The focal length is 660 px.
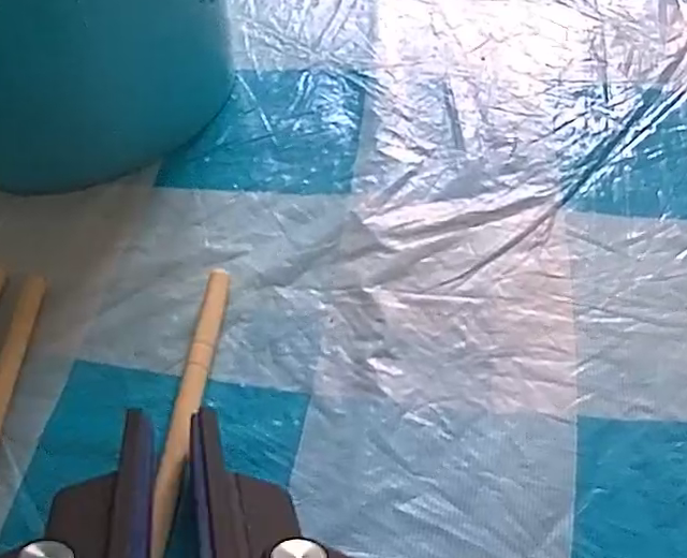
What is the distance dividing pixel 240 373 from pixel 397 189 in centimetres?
6.3

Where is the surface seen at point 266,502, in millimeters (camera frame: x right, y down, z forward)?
(-10, 34, 95)

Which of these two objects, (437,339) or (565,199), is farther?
(565,199)

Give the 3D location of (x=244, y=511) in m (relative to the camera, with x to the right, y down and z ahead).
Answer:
(-0.013, 0.034, 0.092)

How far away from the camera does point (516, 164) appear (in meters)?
0.172

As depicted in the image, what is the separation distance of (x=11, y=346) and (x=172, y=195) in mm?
60

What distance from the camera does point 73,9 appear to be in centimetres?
13.4

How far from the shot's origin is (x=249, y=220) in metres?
0.166

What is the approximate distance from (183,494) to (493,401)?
64 mm

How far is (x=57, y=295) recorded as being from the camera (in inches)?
6.06

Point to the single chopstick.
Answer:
[191,378]

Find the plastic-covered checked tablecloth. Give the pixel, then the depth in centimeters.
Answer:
(549, 250), 15.4 centimeters

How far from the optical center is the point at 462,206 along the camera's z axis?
0.165 metres

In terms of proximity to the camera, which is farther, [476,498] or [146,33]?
[146,33]

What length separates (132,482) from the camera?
0.094 m

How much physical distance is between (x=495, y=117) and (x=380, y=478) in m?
0.110

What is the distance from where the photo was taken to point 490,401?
0.132 meters

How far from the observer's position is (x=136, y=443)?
0.105 meters

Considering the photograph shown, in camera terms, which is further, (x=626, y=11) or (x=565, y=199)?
(x=626, y=11)
